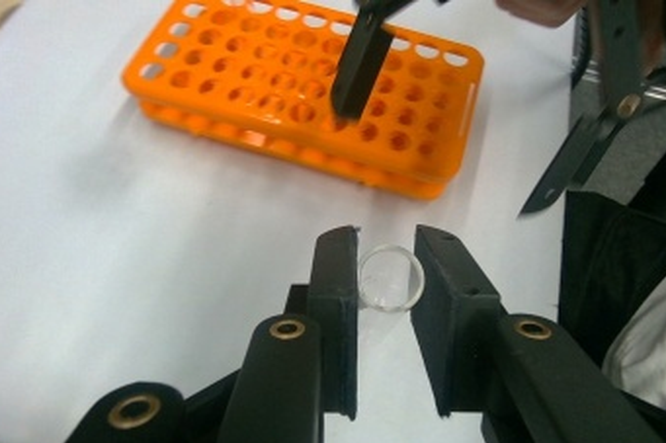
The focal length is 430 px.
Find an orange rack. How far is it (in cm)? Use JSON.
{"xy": [303, 88], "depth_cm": 30.2}
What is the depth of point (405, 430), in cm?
25.4
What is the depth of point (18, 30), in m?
0.368
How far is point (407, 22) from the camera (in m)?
0.394
